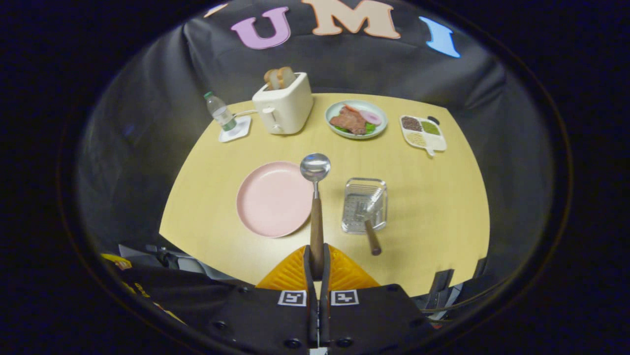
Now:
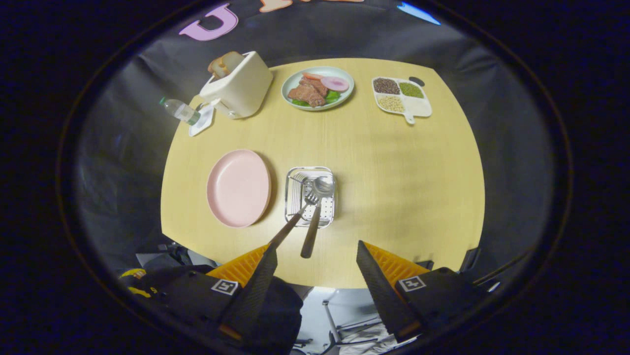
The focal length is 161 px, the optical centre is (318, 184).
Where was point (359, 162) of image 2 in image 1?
[392, 185]
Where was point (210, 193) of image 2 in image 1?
[240, 198]
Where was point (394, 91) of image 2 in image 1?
[418, 128]
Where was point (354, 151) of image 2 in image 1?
[388, 176]
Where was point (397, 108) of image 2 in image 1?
[420, 143]
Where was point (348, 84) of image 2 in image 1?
[381, 119]
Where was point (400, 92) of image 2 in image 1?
[422, 130]
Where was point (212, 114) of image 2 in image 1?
[248, 125]
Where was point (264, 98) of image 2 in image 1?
[306, 121]
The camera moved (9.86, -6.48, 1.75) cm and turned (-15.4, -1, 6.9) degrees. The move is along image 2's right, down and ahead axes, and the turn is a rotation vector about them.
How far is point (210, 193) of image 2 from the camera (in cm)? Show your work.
Same point in image 1: (240, 198)
Lens distortion: too large to triangulate
Depth by eye ~ 37.4 cm
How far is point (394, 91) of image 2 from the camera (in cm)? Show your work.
Same point in image 1: (418, 128)
Lens distortion: too large to triangulate
Depth by eye ~ 33.3 cm
